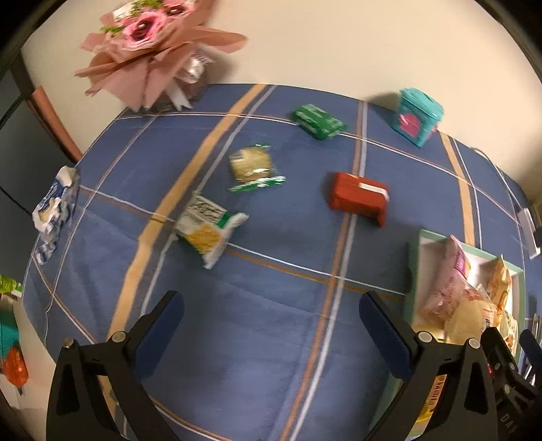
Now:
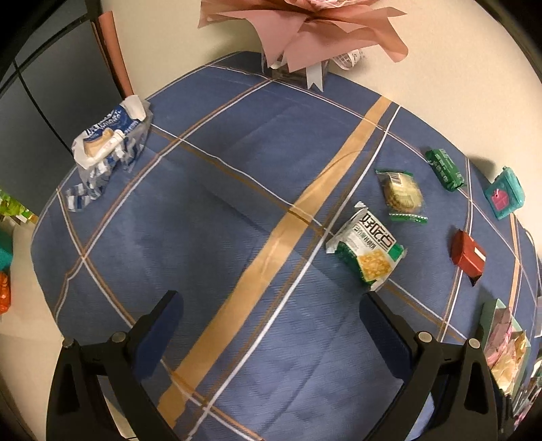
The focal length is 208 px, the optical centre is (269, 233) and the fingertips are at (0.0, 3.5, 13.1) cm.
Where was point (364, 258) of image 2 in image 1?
[192, 235]
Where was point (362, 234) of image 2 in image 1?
[191, 216]
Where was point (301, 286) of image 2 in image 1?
[162, 271]
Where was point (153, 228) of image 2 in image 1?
[83, 259]
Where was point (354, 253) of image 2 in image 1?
[185, 234]
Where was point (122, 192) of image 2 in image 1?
[67, 241]
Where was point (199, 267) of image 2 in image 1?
[105, 277]
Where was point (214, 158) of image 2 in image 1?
[111, 198]
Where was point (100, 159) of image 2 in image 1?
[49, 223]
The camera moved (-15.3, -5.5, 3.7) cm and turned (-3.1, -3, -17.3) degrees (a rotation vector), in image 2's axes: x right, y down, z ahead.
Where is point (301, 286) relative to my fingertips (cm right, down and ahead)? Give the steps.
Match in image 1: (162, 271)
Lens distortion: too large to triangulate
Depth by eye ≈ 19.1 cm
Right of the camera = (x - centre x) · depth / focal length = (301 - 269) · 19.1 / 208 = 2.9 cm
Down from the camera = (y - centre y) · depth / focal length = (286 - 233) · 19.1 / 208 = 4.9 cm
From the fingertips = (right, down, depth) - fingertips = (2.9, 4.9, 19.1) - (0.0, 3.5, 13.1) = (2.9, 1.4, 6.0) cm
Between the fingers? no
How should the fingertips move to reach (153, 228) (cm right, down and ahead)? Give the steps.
Match in image 1: (83, 259)
Lens distortion: too large to triangulate
Depth by eye ≈ 21.1 cm
Right of the camera ≈ -13.2 cm
Down from the camera ≈ -0.5 cm
From the fingertips = (right, down, depth) - fingertips = (-13.2, -0.5, 21.1) - (0.0, 3.5, 13.1) = (-13.2, -4.0, 8.0) cm
Between the fingers? no
